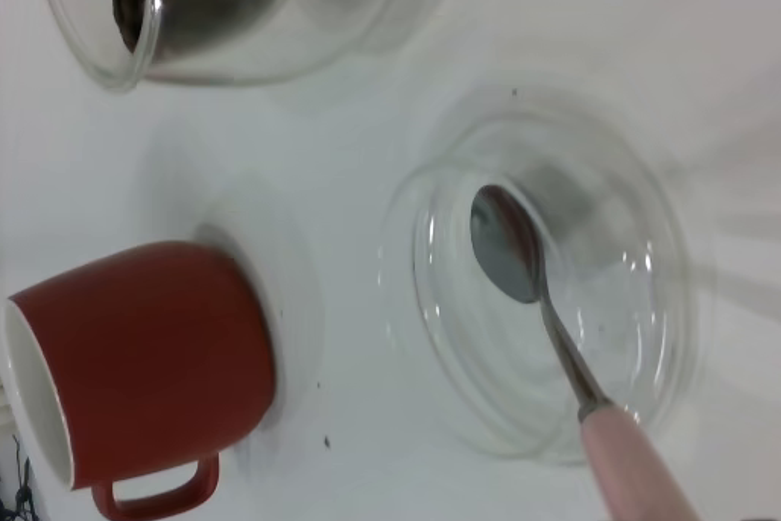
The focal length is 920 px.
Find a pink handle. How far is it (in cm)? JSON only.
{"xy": [643, 497], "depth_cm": 13.1}
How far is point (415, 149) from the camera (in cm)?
25.9
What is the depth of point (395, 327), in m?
0.29
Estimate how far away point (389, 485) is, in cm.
32.6
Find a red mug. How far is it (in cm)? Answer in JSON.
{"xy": [140, 357], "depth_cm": 34.2}
